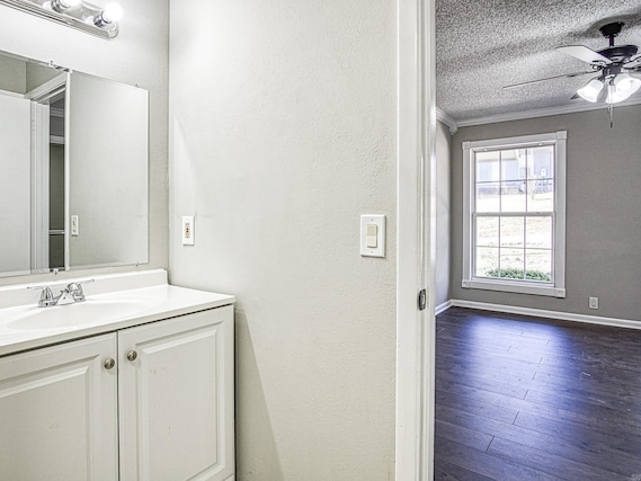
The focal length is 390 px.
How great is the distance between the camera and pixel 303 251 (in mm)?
1383

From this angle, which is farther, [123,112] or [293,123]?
[123,112]

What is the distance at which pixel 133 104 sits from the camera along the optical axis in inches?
68.1

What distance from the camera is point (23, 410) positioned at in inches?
38.8

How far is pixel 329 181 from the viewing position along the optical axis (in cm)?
131

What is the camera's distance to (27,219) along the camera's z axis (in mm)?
1440

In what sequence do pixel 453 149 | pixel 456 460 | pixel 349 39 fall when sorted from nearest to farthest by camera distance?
pixel 349 39, pixel 456 460, pixel 453 149

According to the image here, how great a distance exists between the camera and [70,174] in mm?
1549

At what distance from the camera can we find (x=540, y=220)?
193 inches

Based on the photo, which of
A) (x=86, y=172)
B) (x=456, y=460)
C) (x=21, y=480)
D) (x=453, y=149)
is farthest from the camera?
(x=453, y=149)

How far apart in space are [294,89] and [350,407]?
1.09 meters

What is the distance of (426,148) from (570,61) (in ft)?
10.1

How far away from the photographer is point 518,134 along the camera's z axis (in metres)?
4.92

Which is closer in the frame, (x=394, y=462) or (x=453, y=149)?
(x=394, y=462)

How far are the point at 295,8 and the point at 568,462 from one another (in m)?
2.35

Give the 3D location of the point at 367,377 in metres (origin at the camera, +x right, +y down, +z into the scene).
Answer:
(0.15, 0.43, 1.24)

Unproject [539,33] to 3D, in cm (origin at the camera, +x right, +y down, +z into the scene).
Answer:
(154, -146, 283)

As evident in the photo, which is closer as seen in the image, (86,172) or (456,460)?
(86,172)

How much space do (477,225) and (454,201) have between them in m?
0.44

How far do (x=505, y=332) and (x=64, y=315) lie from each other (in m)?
4.05

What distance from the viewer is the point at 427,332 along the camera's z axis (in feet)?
3.84

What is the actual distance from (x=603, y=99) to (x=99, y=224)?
400cm

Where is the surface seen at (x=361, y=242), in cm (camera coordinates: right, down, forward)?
(13, 1, 124)
